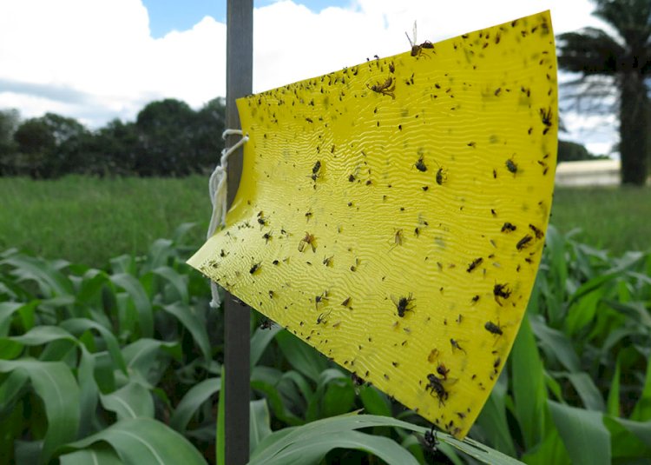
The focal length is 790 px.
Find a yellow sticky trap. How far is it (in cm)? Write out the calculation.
Location: (401, 213)
Opposite edges: (335, 359), (488, 29)
Apparent size = sqrt((488 - 335)**2 + (359 - 29)**2) = 364 px
True size ~ 18.0 cm
Distance from the camera = focal length * true size / apparent size = 790 * 18.0 / 364 = 39.1 cm
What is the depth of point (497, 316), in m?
0.36
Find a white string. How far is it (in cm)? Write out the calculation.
Location: (221, 195)
Opposite edges: (211, 305), (228, 129)
Apparent size = sqrt((228 - 211)**2 + (305 - 129)**2) = 177 px
True size ~ 12.9 cm
Distance from the camera = focal length * true size / apparent size = 790 * 12.9 / 177 = 57.6 cm
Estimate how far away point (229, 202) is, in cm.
58.6
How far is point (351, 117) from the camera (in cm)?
44.0
